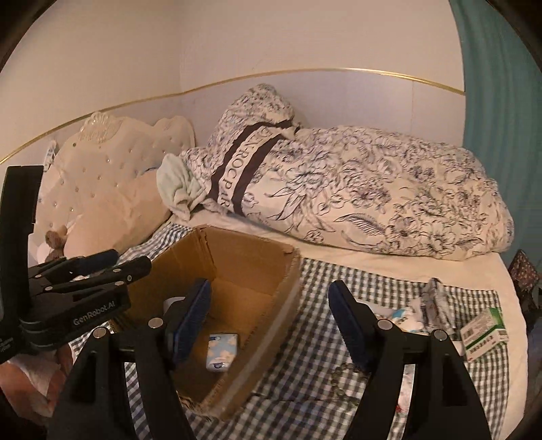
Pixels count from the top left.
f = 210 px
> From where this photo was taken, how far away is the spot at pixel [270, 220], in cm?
Approximately 58.4 centimetres.
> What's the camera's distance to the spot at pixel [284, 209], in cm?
Roughly 55.2 centimetres from the viewpoint.
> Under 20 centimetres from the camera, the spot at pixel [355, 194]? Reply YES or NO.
NO.
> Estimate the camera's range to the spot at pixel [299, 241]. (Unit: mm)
Approximately 601 millimetres.
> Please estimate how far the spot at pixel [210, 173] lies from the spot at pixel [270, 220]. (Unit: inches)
Best guess: 9.9 inches.
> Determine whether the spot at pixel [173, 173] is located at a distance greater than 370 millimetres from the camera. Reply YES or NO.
YES.
